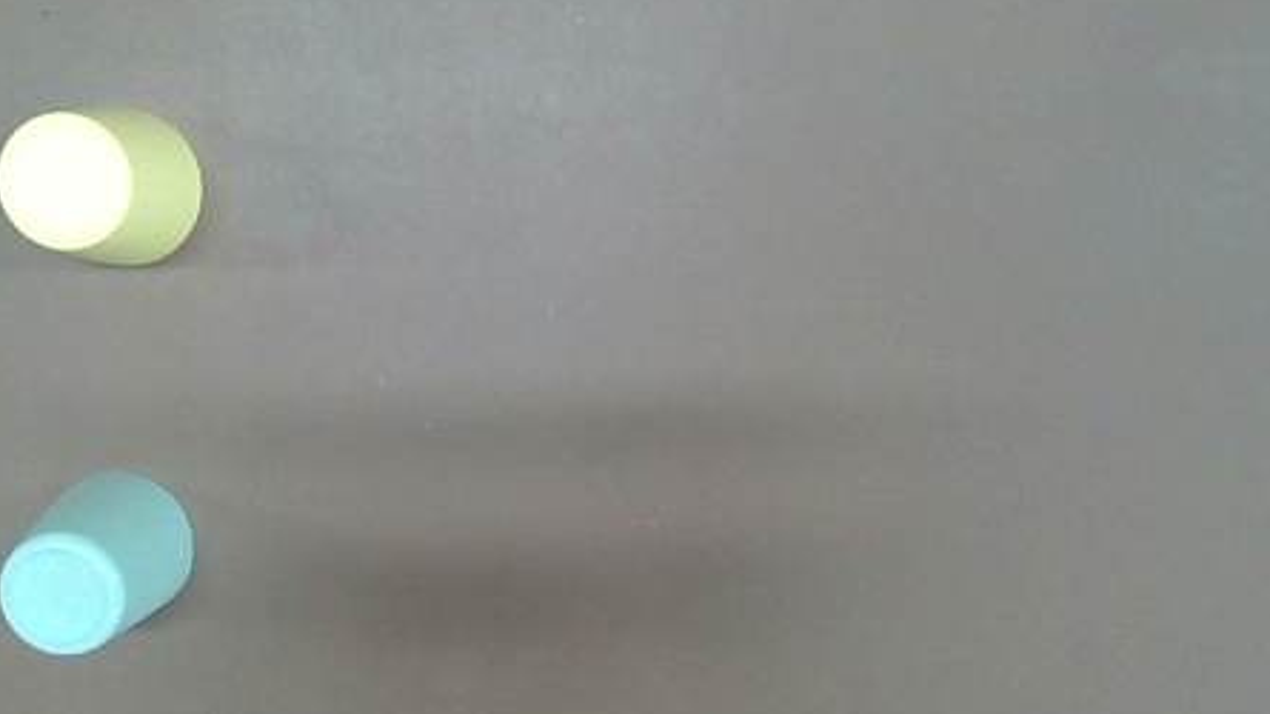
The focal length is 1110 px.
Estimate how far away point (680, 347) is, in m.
0.55
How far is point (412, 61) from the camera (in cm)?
53.0
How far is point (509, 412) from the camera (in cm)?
55.5
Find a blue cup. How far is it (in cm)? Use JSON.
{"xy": [107, 555], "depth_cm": 48.2}
